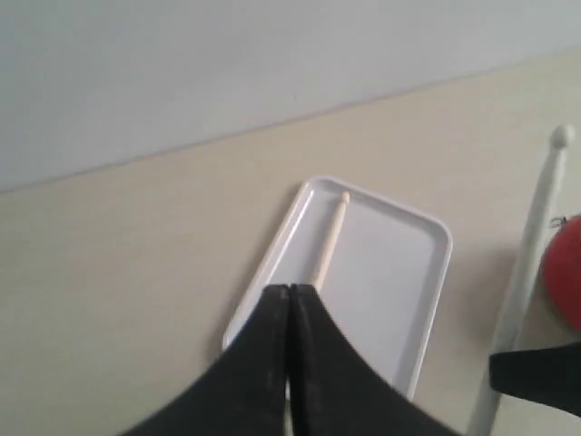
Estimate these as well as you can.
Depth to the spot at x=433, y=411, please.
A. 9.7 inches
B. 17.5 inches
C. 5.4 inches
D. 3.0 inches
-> B
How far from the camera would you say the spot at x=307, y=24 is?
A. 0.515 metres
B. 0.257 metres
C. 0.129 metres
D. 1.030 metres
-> A
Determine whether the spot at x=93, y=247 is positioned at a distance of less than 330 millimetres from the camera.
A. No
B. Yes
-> A
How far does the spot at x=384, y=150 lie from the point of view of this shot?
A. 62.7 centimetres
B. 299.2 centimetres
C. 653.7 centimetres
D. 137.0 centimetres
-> A
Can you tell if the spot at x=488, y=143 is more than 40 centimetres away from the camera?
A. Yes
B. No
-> A
